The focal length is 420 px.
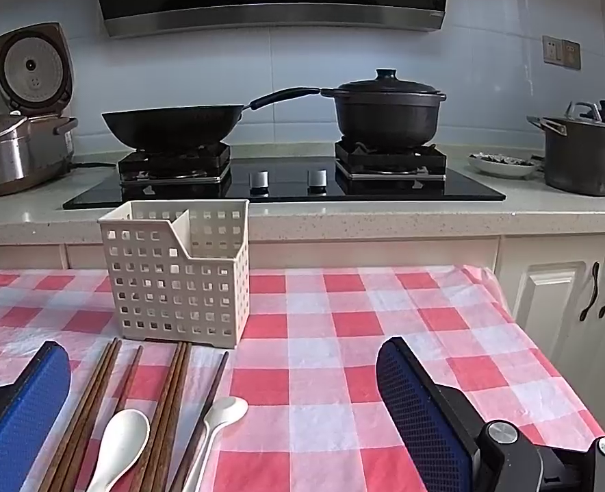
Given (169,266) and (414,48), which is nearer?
(169,266)

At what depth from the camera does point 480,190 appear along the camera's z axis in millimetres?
758

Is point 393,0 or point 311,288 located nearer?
point 311,288

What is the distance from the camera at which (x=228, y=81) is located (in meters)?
1.112

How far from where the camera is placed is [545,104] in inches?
47.18

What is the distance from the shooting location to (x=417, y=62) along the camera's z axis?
1.133 m

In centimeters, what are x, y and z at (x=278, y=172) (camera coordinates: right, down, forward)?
(-5.2, -16.3, 93.3)

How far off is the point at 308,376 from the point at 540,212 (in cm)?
51.0

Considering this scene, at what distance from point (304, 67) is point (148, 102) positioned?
45.7 centimetres

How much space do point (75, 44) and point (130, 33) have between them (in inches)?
8.84

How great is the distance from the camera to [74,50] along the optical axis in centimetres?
103.0

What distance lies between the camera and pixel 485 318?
0.516m

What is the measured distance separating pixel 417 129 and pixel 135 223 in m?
0.615

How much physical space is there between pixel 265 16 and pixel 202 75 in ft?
0.827

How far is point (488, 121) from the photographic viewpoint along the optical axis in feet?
3.967

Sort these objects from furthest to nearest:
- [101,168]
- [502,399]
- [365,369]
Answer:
[101,168] → [365,369] → [502,399]

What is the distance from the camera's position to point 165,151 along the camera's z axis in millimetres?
826

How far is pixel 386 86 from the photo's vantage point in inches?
31.21

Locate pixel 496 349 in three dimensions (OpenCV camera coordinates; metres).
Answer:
(0.231, 0.119, 0.450)

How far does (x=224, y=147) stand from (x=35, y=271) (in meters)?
0.487

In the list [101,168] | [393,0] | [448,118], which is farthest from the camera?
[448,118]

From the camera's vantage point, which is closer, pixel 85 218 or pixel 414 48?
pixel 85 218

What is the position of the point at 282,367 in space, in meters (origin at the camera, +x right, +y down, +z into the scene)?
(-0.018, 0.126, 0.427)
